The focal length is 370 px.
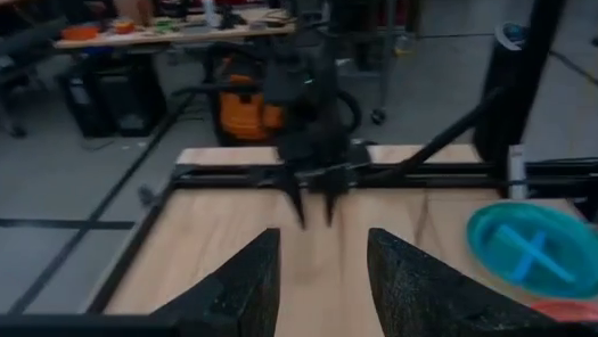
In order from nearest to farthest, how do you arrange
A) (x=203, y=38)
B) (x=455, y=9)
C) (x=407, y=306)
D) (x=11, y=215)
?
(x=407, y=306)
(x=11, y=215)
(x=203, y=38)
(x=455, y=9)

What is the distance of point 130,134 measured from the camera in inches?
123.62

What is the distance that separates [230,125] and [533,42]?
7.370 feet

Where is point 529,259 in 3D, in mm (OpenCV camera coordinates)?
(276, 109, 436)

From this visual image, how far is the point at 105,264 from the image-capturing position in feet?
6.17

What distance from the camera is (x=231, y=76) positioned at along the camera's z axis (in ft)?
8.68

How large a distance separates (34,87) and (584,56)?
18.898 ft

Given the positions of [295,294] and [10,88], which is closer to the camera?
[295,294]

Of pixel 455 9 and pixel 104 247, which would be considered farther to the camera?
pixel 455 9

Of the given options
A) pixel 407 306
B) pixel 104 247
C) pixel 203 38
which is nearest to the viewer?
pixel 407 306

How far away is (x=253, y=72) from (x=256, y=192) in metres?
2.00

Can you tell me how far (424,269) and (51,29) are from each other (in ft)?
14.07

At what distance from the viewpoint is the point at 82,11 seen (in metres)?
3.58

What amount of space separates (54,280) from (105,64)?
1840 mm

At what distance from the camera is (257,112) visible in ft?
8.51

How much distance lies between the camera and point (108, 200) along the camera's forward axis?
235.1cm

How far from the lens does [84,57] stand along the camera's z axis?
2.99m

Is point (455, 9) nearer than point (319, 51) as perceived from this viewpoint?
No

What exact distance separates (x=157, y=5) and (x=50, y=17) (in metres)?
1.23

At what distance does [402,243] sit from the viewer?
0.308ft

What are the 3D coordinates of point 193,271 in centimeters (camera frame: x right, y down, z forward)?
(-18.9, 18.4, 64.9)

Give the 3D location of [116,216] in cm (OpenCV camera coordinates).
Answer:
(-110.5, 29.4, 220.9)

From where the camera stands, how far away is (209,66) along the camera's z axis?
292.1 cm
